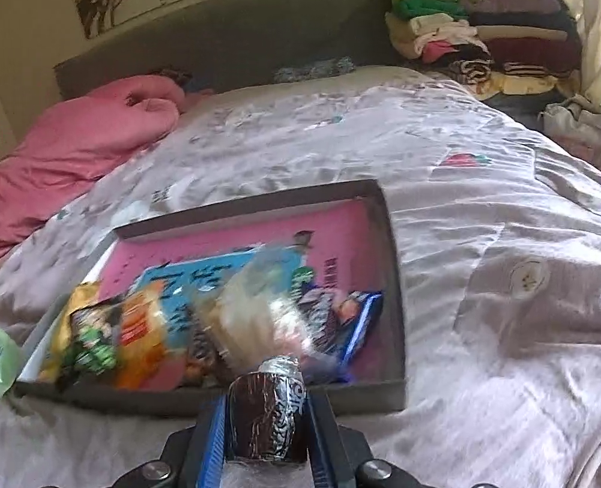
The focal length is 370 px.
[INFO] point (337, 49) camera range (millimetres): 1817
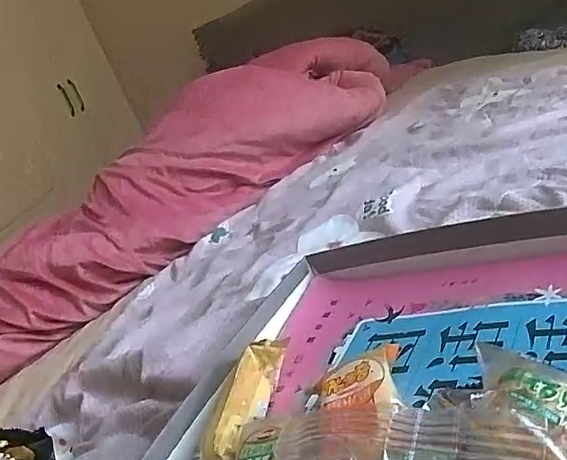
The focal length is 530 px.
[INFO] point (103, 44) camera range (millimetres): 2964
